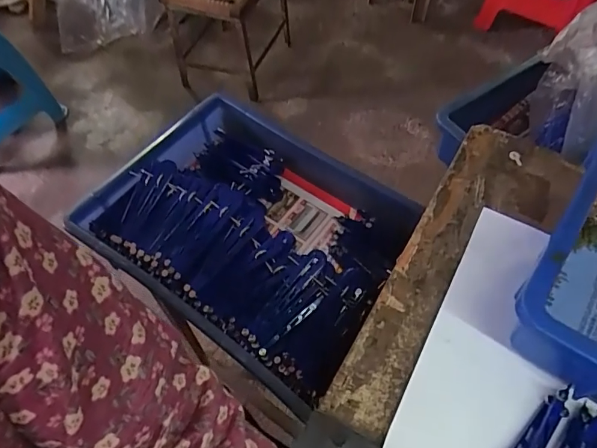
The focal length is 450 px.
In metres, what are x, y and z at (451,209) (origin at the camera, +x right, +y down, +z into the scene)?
(0.144, -0.013, 0.421)

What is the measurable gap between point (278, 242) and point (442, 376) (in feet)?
0.790

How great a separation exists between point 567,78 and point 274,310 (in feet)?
1.309

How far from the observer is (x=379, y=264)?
1.835 feet

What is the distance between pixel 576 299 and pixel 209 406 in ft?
0.993

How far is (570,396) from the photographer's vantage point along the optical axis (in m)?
0.322

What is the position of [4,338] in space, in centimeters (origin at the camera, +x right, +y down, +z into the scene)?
(-11.9, 4.6, 18.1)

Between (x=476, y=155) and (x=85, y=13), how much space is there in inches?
88.27

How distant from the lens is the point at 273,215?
0.640 metres

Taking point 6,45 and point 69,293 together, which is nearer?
point 69,293

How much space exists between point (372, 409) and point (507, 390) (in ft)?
0.327

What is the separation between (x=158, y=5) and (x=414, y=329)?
2.112 meters

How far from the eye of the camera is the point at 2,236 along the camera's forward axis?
0.570 ft

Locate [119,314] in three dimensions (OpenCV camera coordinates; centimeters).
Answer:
(-9.4, 4.8, 23.6)

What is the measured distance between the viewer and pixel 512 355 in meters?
0.346

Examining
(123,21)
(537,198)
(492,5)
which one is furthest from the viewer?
(123,21)

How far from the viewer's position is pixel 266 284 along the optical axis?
49.4 centimetres

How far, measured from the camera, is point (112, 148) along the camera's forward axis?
1.522m

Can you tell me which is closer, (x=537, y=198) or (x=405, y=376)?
(x=405, y=376)

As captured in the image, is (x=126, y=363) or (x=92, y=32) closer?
(x=126, y=363)

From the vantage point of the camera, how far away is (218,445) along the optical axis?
0.258m

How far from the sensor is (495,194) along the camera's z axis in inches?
17.02

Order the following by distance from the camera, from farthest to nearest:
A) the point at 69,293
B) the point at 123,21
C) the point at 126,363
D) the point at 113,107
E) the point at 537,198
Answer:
the point at 123,21 → the point at 113,107 → the point at 537,198 → the point at 126,363 → the point at 69,293
